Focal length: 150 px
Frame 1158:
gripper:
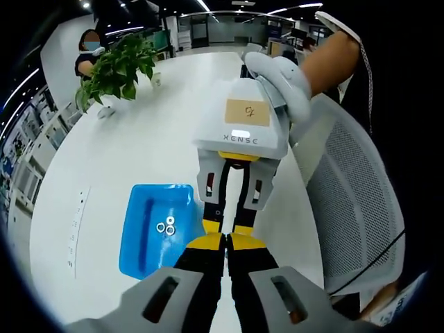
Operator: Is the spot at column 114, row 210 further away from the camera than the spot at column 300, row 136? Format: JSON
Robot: {"answer": false}
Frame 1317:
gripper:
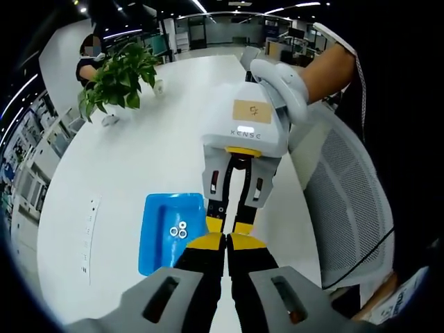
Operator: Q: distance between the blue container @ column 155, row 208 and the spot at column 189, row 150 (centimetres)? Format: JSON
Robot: {"answer_cm": 19.2}
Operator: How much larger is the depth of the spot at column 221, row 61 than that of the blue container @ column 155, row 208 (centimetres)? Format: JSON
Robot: {"answer_cm": 79.5}
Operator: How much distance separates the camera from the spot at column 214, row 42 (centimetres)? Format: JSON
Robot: {"answer_cm": 469.1}
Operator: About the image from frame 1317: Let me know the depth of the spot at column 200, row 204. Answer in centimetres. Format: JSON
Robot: {"answer_cm": 26.2}
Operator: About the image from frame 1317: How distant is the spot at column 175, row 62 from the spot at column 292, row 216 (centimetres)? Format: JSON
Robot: {"answer_cm": 171.5}
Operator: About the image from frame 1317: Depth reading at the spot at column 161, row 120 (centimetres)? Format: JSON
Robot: {"answer_cm": 51.7}
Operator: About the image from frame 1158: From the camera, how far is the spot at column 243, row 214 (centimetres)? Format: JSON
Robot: {"answer_cm": 15.4}
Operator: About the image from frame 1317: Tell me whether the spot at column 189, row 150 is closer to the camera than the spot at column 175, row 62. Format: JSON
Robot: {"answer": true}
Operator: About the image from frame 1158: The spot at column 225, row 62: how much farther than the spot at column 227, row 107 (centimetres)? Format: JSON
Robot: {"answer_cm": 82.4}
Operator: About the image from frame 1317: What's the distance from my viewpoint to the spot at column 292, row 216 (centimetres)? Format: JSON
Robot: {"answer_cm": 28.6}
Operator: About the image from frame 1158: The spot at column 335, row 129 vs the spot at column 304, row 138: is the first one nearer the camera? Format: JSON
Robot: {"answer": true}
